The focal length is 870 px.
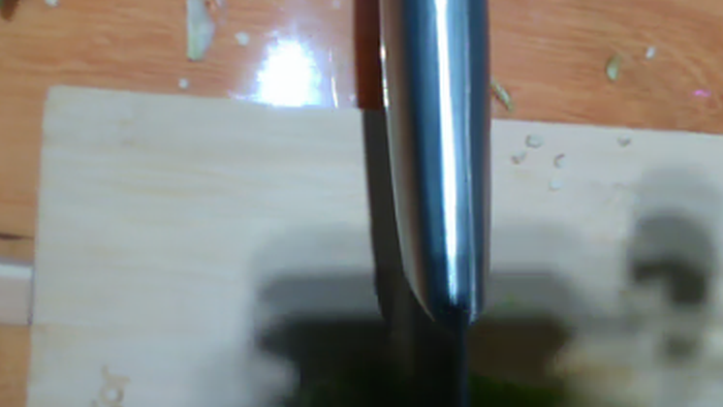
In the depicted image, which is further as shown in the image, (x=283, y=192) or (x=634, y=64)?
(x=634, y=64)

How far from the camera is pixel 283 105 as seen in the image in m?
0.284

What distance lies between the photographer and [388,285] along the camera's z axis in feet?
0.888

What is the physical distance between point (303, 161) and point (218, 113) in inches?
1.18

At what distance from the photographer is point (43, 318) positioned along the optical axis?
26.7cm

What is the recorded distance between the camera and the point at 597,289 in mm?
278

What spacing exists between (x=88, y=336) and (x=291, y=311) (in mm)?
64

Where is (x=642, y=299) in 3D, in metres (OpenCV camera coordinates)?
(0.087, 0.030, 0.279)

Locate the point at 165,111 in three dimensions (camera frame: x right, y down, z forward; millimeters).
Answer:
(-60, -28, 266)

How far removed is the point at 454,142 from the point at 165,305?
12.1cm

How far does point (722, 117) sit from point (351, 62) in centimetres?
12.0

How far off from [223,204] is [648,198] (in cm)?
13.2

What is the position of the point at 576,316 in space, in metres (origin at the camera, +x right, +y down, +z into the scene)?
(0.067, 0.035, 0.277)

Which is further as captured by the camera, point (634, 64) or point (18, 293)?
point (634, 64)

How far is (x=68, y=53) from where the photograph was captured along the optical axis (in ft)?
0.921

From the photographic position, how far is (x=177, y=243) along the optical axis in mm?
267

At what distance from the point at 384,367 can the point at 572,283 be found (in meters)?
0.064

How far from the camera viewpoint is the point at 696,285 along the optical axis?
11.05 inches

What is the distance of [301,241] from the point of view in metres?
0.269

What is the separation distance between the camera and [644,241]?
0.280 m
